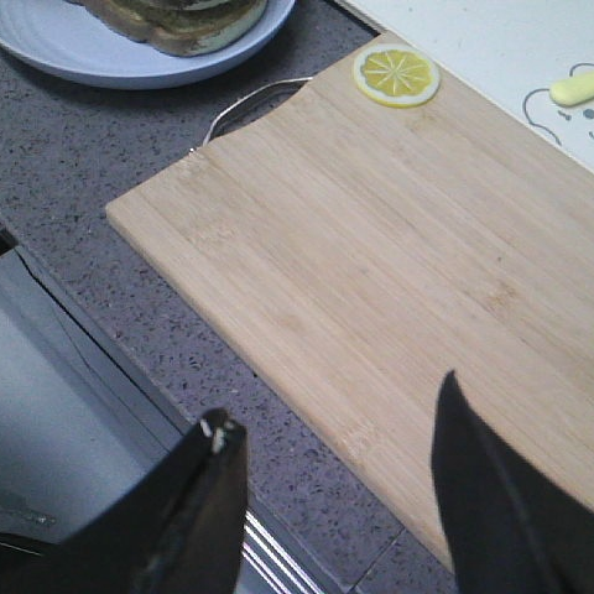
Q1. Sideways and up-down adjustment to point the claw at the lemon near (395, 74)? Answer in a sentence.
A1. Relative to where the gripper currently aims, the lemon near (395, 74) lies 0.042 metres right and 0.058 metres up.

Q2. How far sideways must you move the gripper to be aligned with the bread near (183, 27)? Answer in a sentence.
A2. Lining my fingers up with the bread near (183, 27) takes a sideways move of 0.099 metres left.

Q3. After a 0.63 metres push forward along its pointing axis, is the end effector still shy of the lemon near (395, 74)? Yes or no?
A3. no

Q4. how far forward must the claw go to be level with the bread near (183, 27)
Answer in a sentence.
A4. In the pointing direction, the distance still to close between the jaws and the bread near (183, 27) is 0.345 metres.

